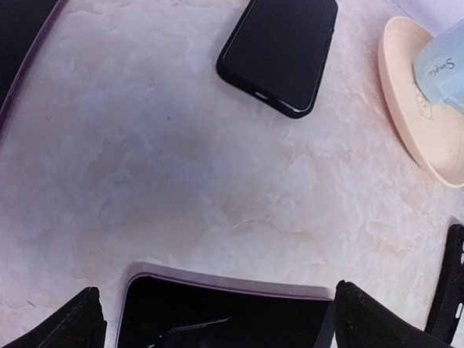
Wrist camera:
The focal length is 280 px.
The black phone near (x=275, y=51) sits 18.5cm from the camera.
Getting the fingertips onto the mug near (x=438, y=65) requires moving 22.5cm to the right, 9.1cm up and 16.1cm forward.
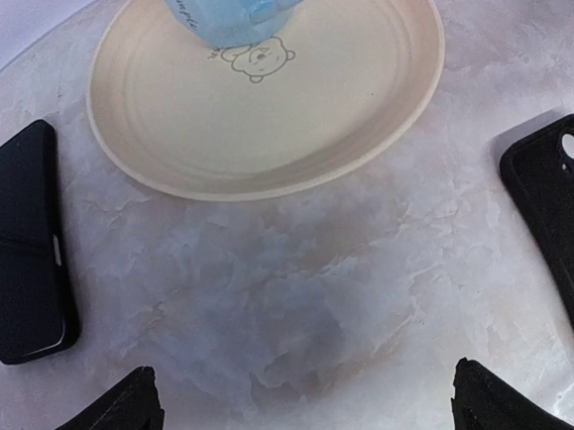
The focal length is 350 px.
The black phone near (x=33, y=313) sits 14.9cm from the camera.
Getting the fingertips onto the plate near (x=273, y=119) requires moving 1.5cm to the left, 5.4cm up and 11.4cm forward.
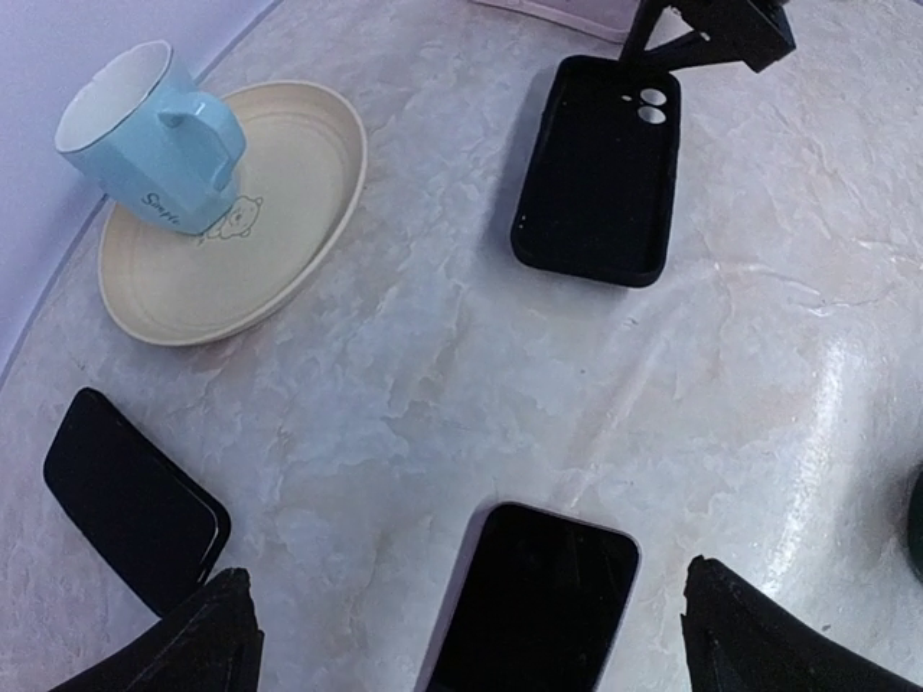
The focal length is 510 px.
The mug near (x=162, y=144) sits 21.8cm from the camera.
